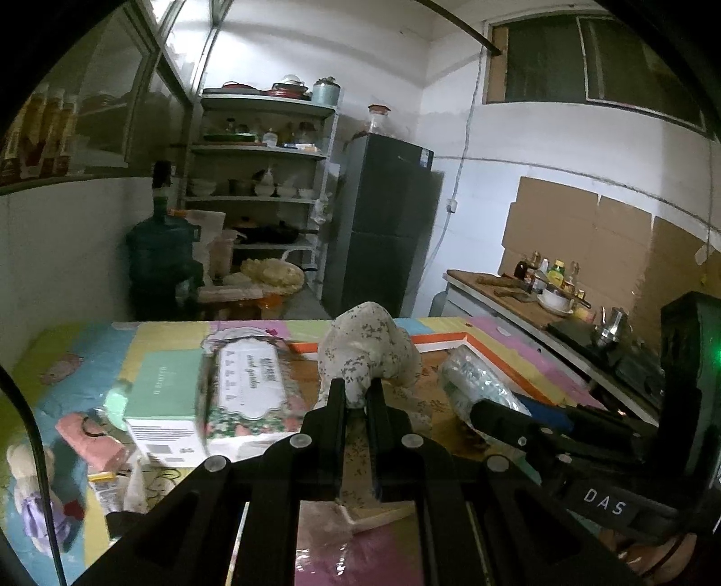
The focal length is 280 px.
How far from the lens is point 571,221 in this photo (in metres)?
1.097

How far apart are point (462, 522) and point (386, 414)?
0.050 meters

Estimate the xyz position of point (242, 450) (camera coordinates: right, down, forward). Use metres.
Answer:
(-0.086, 0.100, 0.173)

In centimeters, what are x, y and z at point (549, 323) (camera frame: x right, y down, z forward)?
(69.5, 3.3, 82.7)

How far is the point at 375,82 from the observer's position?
1.869m

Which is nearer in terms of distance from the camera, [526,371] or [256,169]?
[526,371]

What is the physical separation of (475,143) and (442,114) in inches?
21.47

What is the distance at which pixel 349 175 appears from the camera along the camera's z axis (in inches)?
75.06

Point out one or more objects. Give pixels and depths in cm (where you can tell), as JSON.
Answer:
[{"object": "pack", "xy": [477, 383], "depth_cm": 14.8}, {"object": "kitchen counter", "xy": [518, 306], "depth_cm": 99.2}, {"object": "floral box", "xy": [253, 392], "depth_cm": 21.0}, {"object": "colourful mat", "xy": [90, 352]}, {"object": "pale floral scrunchie", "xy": [370, 349], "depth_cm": 11.7}, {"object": "pink cloth", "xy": [90, 437]}]

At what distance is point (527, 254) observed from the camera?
1.389 metres

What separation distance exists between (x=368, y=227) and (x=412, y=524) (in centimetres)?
192.5

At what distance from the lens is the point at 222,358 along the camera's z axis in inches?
9.62

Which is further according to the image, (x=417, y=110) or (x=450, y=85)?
(x=417, y=110)

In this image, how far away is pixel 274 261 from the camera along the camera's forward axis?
4.114 ft

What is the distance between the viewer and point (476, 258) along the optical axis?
1.801 m

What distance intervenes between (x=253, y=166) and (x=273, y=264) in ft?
3.605

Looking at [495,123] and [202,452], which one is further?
[495,123]

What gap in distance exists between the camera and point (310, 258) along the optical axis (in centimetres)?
206.5
